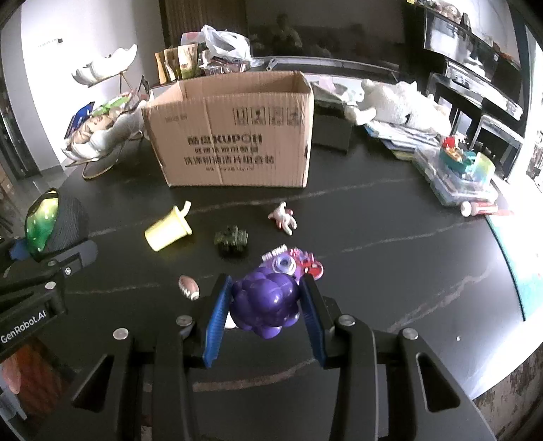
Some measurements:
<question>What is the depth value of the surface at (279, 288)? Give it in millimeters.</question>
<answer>Approx. 101 mm.</answer>
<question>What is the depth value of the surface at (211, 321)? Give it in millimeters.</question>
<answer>Approx. 77 mm.</answer>
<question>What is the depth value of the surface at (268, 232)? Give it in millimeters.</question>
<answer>Approx. 280 mm.</answer>
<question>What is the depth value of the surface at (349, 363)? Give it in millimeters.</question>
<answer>Approx. 54 mm.</answer>
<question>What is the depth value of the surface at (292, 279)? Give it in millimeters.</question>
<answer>Approx. 110 mm.</answer>
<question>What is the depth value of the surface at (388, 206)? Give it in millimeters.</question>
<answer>Approx. 306 mm.</answer>
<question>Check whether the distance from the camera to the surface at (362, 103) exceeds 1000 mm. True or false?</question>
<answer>False.</answer>
